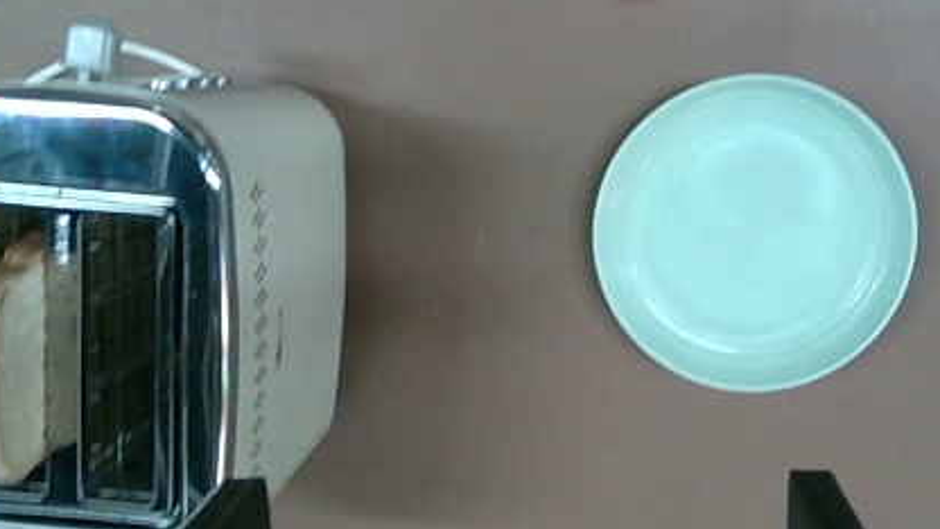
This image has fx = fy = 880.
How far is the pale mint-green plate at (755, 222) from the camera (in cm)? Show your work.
Physical size ~ 20.0 cm
Edges: (593, 232), (916, 232)
Size in pixels = 916 - 593 = 323 px
Depth = focal length * physical size / size in pixels = 880 * 20.0 / 323 = 54.5 cm
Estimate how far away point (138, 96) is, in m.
0.387
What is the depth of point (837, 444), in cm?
57.8
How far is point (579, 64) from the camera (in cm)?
55.5
